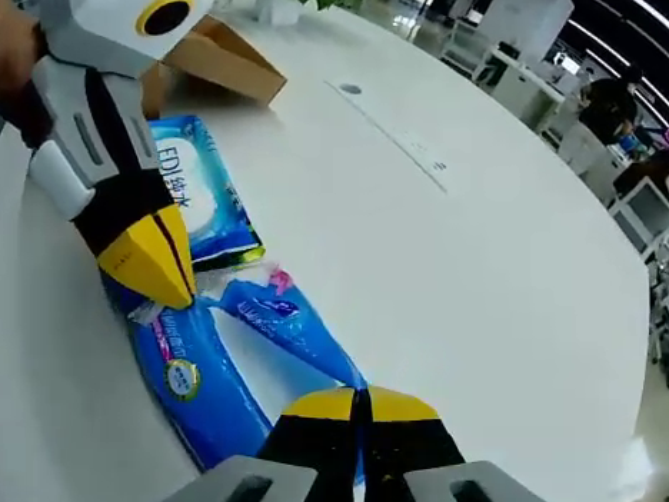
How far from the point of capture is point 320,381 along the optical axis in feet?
0.412

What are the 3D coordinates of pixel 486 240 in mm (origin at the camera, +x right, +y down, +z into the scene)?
(175, -11, 318)

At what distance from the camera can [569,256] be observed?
0.363 metres

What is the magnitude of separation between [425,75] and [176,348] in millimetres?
798

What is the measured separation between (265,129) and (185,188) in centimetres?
16.1

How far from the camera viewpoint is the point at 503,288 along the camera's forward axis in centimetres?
28.1

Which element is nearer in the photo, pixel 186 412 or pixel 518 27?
pixel 186 412

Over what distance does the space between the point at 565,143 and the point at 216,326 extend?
283.1 centimetres

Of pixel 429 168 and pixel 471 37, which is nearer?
pixel 429 168

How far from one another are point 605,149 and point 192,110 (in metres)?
2.887

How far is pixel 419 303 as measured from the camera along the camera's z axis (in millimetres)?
242

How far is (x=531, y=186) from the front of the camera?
455 mm

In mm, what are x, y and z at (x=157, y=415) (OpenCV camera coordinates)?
(-109, 99, 141)

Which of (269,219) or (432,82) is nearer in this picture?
(269,219)

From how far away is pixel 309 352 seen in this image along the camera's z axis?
0.400 ft

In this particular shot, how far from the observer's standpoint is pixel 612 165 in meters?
1.692

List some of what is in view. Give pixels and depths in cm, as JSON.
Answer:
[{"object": "tissue pack", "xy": [226, 356], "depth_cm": 12.4}, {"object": "wet wipes", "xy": [205, 206], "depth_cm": 20.0}, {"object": "cardboard shoe box", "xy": [210, 63], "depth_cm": 24.5}]

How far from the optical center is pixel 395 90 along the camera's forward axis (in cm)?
51.9
